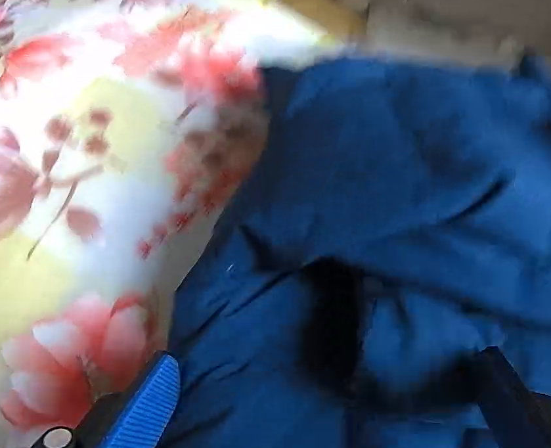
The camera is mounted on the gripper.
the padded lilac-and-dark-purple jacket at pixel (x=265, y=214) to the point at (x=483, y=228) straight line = Not in view.
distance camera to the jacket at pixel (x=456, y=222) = 4.2 inches.
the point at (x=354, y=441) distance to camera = 4.1 inches.
